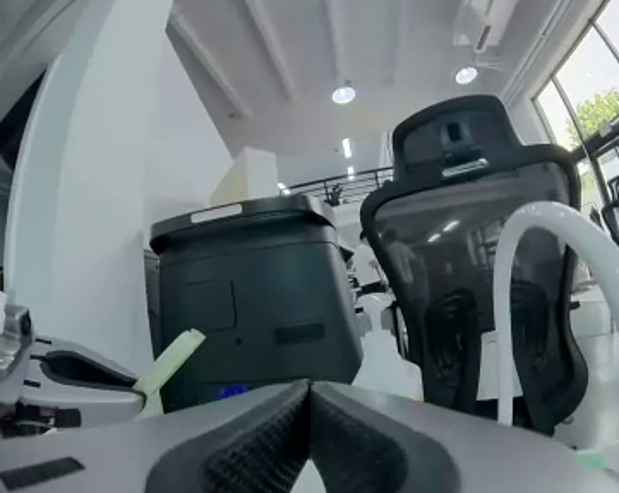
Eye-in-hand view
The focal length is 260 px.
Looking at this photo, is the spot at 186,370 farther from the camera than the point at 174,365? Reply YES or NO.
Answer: YES
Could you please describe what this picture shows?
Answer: It is a low, wide-angle view past a gripper's closed fingers into a bright, high-ceilinged indoor space, with furniture, equipment and large windows in the background.
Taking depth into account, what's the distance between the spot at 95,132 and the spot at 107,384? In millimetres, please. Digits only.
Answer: 578
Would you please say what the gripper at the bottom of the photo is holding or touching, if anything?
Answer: The gripper's fingers are closed against each other and don't appear to be holding anything.
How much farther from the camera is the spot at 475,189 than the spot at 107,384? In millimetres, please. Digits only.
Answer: 313
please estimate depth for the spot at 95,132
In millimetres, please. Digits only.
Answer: 478
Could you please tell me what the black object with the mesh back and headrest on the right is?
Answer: An office chair.
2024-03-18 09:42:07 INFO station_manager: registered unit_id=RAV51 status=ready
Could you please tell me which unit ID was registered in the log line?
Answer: The registered unit ID is RAV51.
